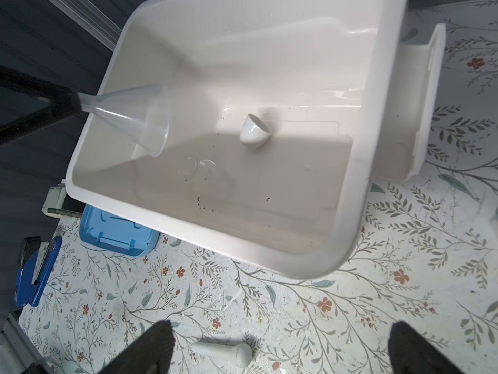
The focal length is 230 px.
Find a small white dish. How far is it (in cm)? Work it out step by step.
Pixel: (255, 133)
Edges: (243, 125), (264, 142)
Span in pixels = √((264 - 243)² + (142 - 125)²) = 27 px
Actual span ≈ 3.9 cm
Distance = focal length × actual span / span in pixels = 230 × 3.9 / 27 = 33.2 cm
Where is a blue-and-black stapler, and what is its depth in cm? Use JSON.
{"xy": [37, 259], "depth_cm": 53.2}
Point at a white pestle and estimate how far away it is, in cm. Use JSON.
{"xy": [237, 354], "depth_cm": 28.4}
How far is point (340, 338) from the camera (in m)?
0.26
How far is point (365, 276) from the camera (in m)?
0.27
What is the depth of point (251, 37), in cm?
26.5
